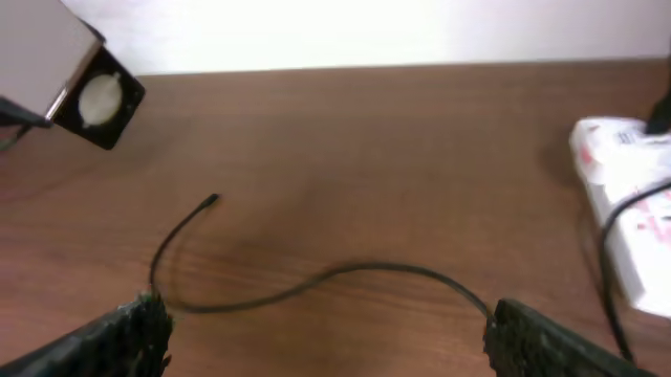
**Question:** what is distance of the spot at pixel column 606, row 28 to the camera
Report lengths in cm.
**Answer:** 45.7 cm.

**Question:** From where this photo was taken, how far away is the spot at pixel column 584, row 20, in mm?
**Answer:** 456 mm.

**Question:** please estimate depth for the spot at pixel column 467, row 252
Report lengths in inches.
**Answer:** 11.5 in.

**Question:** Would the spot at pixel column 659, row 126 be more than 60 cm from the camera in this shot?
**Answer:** No.

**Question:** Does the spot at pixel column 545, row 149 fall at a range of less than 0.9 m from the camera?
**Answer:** Yes.

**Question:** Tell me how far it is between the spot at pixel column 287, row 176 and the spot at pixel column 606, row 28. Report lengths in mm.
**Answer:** 473 mm.

